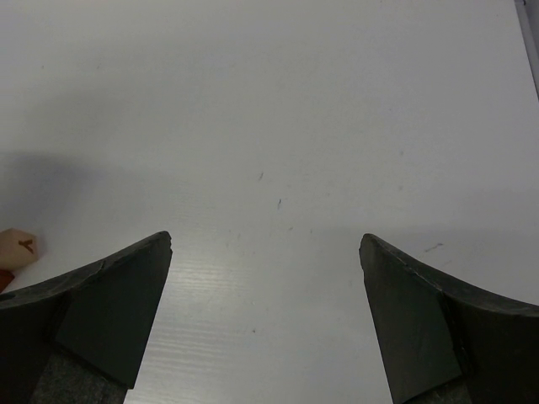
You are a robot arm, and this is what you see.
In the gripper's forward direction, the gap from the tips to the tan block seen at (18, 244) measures 0.088 m.
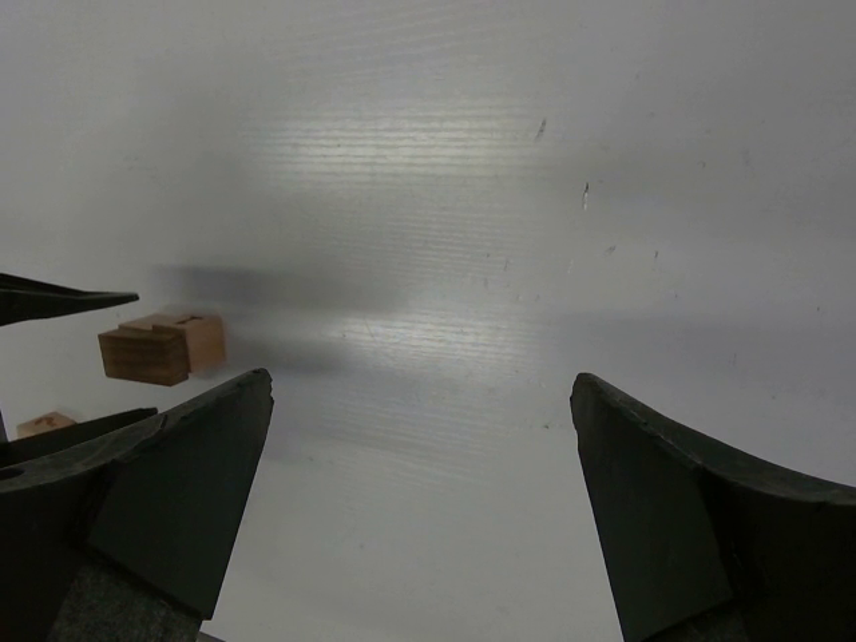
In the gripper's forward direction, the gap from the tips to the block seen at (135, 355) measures 0.107 m.
